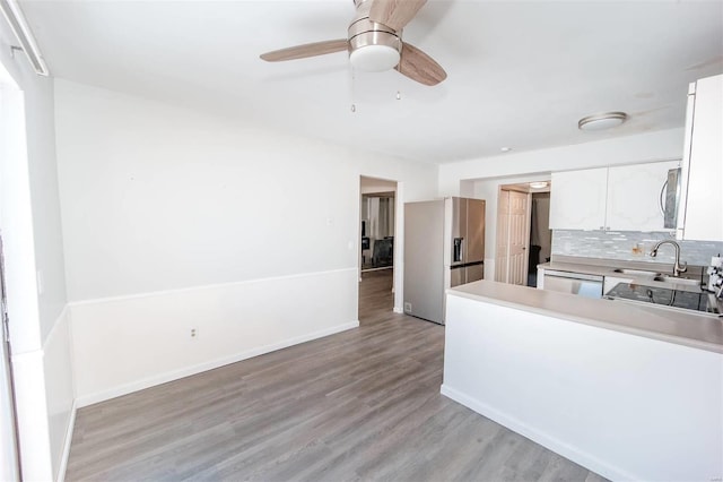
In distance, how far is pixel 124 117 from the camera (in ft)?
8.11

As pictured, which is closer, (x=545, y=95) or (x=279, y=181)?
(x=545, y=95)

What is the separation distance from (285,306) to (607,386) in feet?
9.47

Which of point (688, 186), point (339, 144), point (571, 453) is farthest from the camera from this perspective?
point (339, 144)

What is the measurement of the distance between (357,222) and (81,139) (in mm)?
2794

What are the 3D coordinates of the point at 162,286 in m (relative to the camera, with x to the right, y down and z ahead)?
(-1.76, 0.40, 2.72)

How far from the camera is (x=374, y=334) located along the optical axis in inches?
157

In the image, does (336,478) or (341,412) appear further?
(341,412)

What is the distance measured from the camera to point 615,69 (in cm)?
200

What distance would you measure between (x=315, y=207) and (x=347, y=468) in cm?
262

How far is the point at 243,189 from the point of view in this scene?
313 centimetres

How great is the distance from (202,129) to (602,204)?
15.3 feet

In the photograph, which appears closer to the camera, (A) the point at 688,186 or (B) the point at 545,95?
(A) the point at 688,186

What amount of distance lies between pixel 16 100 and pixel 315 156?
8.21ft

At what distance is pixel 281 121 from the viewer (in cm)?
310

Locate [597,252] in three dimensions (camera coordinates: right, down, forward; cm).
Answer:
(323, 16, 425)

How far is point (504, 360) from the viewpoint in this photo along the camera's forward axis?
225cm

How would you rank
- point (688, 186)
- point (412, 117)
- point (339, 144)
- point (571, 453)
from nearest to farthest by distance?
point (688, 186)
point (571, 453)
point (412, 117)
point (339, 144)

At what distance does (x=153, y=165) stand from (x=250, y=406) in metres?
2.14

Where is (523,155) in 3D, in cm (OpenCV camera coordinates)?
(230, -121, 438)

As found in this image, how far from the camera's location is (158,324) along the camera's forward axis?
2.71 m

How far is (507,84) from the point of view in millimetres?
2225

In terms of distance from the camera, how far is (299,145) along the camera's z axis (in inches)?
140
